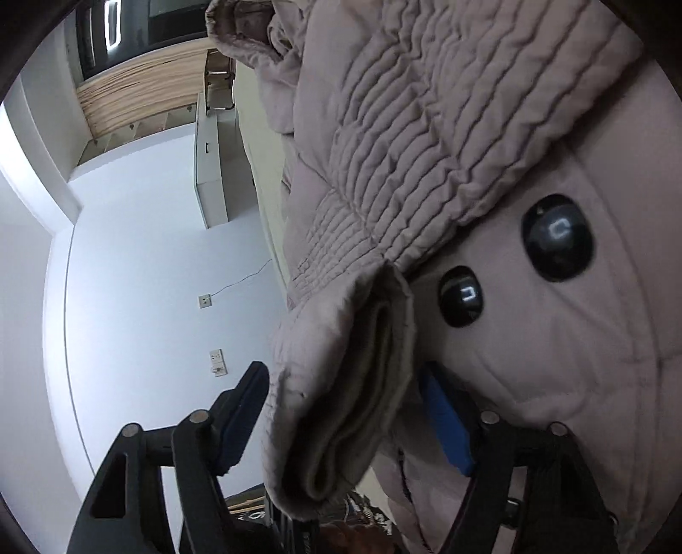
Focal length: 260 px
### Estimate the true distance between the point at (341, 383) and the spot at (137, 264). A rough figure will do.
~227cm

### Quick one: depth of the spot at (525, 362)? A rough figure will do.
~7cm

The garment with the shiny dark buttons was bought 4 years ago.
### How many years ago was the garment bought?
4 years ago.

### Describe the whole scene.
A black gripper is at a folded part of a pale pinkish-grey garment with stitched ridges and shiny dark buttons. Behind it is a room with pale walls, seen tilted on its side through a wide-angle lens.

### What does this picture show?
It shows a close view of a pale padded garment with a black gripper at a fold in its fabric.

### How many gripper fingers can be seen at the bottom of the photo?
There are two gripper fingers.

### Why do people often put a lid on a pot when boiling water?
The lid keeps heat in, so the water boils sooner.

### Find the distance between the point at (341, 383) and the camera. A rough figure will do.
~9cm

